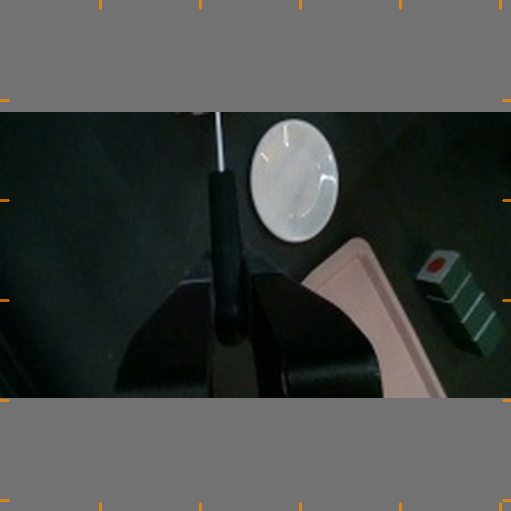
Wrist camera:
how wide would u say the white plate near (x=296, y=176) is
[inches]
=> 3.7
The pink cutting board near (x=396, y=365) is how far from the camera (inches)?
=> 15.3
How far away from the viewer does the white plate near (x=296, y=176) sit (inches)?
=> 14.7
